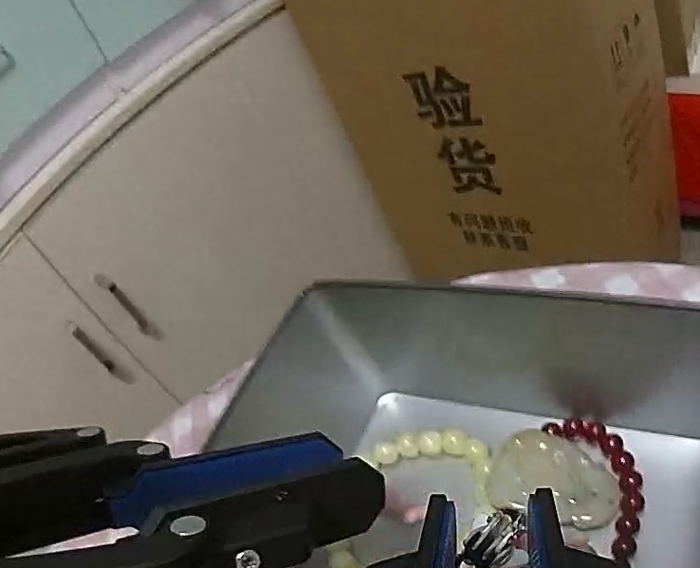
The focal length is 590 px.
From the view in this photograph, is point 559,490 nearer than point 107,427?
Yes

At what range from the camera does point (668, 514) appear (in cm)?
15.1

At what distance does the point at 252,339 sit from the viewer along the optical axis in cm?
91.5

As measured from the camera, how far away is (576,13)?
1.998 feet

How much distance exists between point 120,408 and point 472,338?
685mm

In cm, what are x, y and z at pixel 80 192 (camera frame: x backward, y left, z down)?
(-68.3, 34.5, -12.4)

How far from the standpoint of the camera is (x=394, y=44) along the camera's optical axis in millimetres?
781

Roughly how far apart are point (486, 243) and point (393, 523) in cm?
83.7

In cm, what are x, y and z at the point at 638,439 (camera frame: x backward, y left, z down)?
(-17.2, -9.5, 5.1)

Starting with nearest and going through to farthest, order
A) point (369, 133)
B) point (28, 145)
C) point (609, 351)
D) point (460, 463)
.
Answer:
point (609, 351) < point (460, 463) < point (28, 145) < point (369, 133)

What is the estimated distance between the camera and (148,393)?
78.0 cm

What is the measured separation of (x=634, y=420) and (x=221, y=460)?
129mm

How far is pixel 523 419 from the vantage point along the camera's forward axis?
20.2 centimetres

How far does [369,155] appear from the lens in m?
0.995

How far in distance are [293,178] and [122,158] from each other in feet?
0.991

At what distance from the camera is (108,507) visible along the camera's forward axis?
13.3cm

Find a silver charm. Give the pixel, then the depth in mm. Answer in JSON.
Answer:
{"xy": [486, 541], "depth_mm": 115}

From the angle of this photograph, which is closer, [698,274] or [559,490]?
[559,490]
